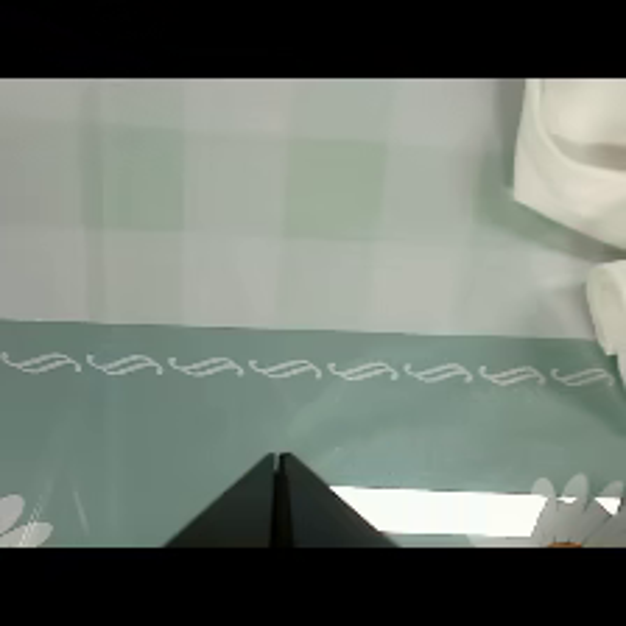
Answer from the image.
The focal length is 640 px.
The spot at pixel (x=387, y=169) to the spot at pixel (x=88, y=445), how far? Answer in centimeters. 19.0 centimeters
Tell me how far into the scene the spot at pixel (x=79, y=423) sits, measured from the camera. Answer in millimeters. 306 millimeters
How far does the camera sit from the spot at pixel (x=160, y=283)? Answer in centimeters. 28.3 centimeters
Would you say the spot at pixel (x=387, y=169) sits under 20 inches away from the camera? Yes
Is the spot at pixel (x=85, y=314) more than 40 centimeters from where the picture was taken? No
